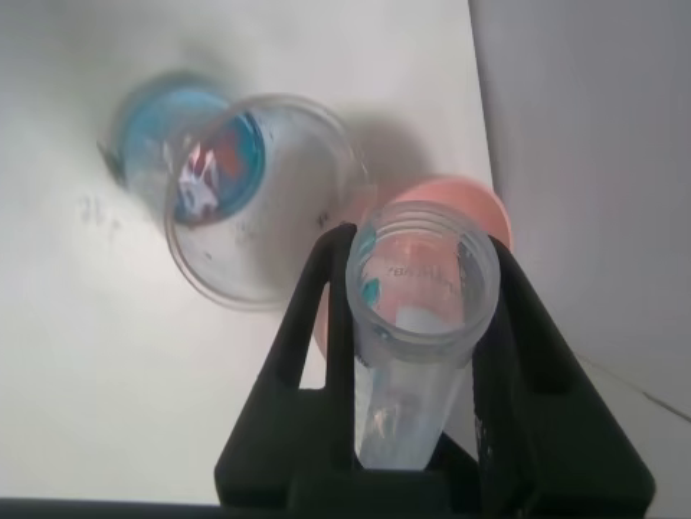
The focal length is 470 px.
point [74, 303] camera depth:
0.244 m
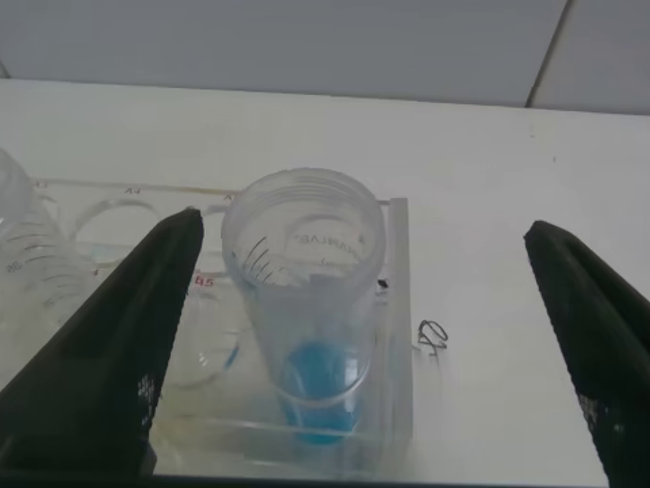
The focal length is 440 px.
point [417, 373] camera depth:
0.191 m
